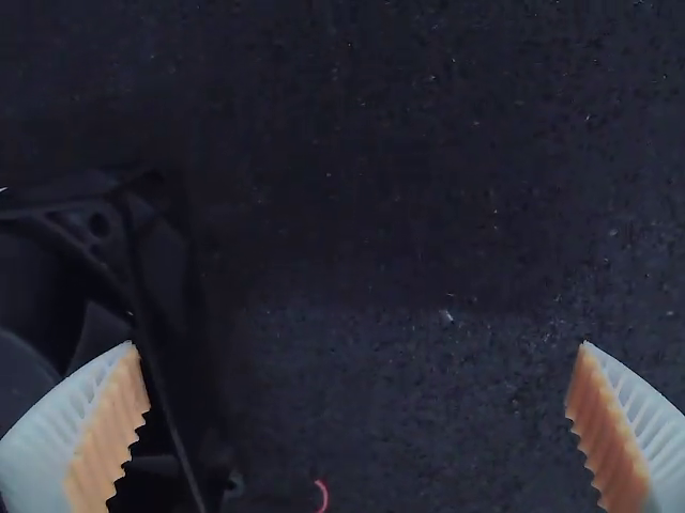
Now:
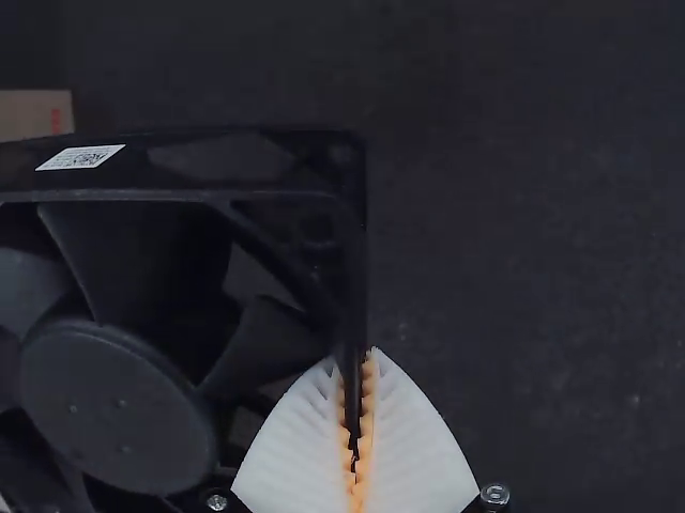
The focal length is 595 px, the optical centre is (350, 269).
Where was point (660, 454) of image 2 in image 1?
out of view
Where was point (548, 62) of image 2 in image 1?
[367, 282]
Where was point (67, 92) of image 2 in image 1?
out of view
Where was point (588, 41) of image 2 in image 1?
[470, 241]
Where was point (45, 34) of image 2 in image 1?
out of view
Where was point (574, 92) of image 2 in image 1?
[410, 343]
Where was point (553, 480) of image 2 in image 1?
out of view
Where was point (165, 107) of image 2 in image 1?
out of view
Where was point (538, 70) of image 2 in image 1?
[342, 295]
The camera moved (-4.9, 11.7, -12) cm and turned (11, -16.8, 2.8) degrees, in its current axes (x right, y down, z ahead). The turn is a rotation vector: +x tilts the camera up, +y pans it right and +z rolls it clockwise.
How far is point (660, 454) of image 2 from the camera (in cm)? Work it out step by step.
Same point in image 1: out of view, so can't triangulate
Depth by eye ~ 25.4 cm
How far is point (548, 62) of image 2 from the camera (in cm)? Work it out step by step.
Same point in image 1: (367, 282)
Lens distortion: too large to triangulate
Depth by eye ~ 23.4 cm
